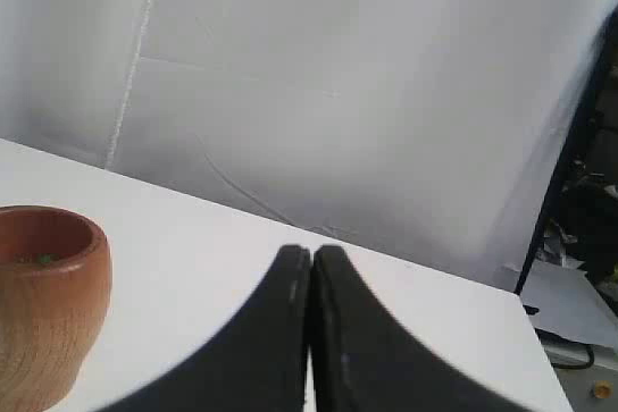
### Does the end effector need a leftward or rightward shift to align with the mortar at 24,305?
Pretty sure it's left.

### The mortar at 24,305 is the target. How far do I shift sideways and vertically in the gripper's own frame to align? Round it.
You'd move 15 centimeters left and 11 centimeters down.

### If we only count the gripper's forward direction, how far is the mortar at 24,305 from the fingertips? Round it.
Estimated 16 centimeters.

